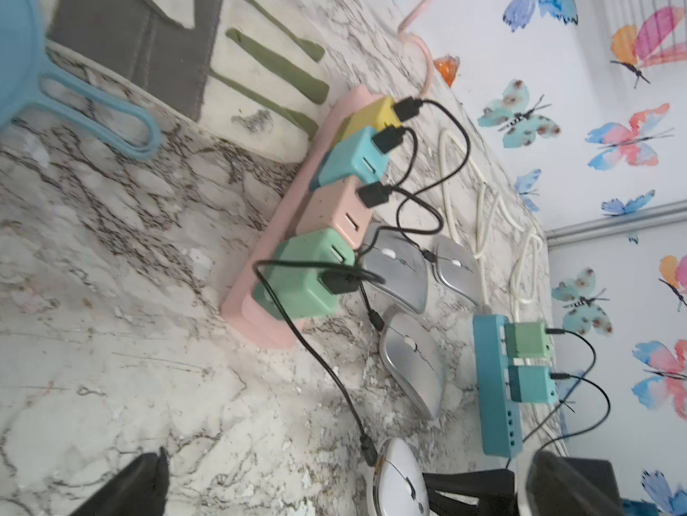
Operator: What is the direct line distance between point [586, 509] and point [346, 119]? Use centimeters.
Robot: Somewhere around 26.3 centimeters.
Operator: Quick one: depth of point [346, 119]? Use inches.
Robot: It's about 11.3 inches away.
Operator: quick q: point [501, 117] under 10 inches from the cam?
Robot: no
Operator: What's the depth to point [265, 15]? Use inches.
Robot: Looks like 10.9 inches.
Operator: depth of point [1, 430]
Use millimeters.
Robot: Roughly 143 millimeters from the viewpoint.
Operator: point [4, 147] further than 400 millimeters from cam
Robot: no
